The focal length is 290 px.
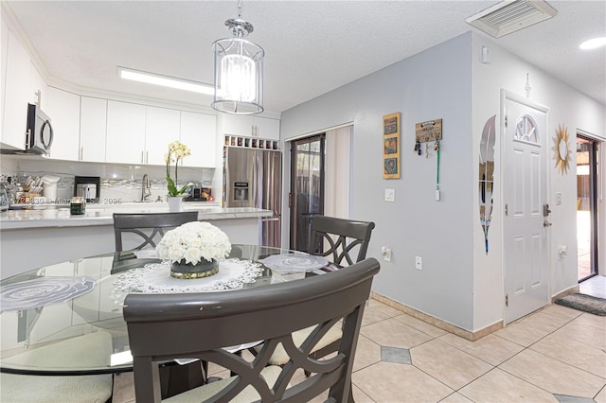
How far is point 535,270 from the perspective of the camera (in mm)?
2932

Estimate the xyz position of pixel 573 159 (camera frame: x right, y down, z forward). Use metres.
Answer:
(3.26, -0.51, 3.53)

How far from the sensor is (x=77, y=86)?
3.67 metres

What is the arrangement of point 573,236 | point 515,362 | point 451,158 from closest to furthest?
point 515,362 < point 451,158 < point 573,236

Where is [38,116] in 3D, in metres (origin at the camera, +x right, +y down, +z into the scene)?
(-2.46, -0.79, 2.72)

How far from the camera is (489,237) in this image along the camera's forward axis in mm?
2445

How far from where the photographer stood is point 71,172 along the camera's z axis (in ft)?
13.2

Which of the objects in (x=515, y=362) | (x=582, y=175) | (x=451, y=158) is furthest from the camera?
(x=582, y=175)

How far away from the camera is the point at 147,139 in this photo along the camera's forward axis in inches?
163

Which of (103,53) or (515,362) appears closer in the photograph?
(515,362)

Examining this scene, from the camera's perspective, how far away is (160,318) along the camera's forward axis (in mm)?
423

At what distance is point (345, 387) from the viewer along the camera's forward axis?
0.71 m

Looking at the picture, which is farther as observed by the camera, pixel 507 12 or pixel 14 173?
pixel 14 173

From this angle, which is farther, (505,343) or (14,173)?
(14,173)

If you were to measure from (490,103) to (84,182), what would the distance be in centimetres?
487

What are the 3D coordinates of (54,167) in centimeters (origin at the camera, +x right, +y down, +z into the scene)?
(-331, -45, 390)

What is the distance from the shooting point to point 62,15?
221cm

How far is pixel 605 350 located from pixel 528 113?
2.08 metres

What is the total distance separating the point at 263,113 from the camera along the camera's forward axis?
4777 mm

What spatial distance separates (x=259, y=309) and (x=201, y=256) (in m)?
0.75

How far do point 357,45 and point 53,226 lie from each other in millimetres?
2684

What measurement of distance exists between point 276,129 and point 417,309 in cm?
346

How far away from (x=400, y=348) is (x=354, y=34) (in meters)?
2.52
